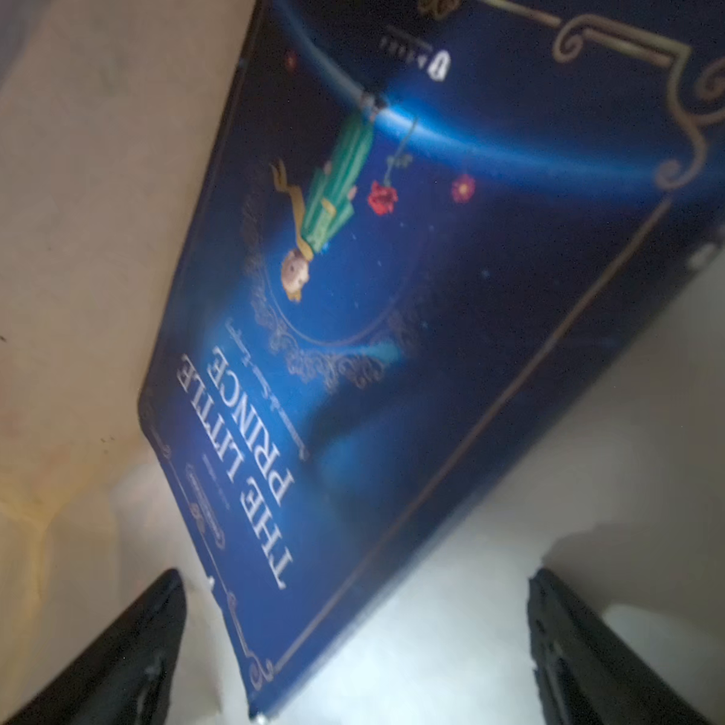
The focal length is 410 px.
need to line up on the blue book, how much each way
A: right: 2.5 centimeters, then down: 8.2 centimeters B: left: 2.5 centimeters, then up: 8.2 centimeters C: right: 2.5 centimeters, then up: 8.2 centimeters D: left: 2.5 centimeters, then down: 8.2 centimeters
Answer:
C: right: 2.5 centimeters, then up: 8.2 centimeters
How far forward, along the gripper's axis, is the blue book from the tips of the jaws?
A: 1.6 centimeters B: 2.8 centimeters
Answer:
B: 2.8 centimeters
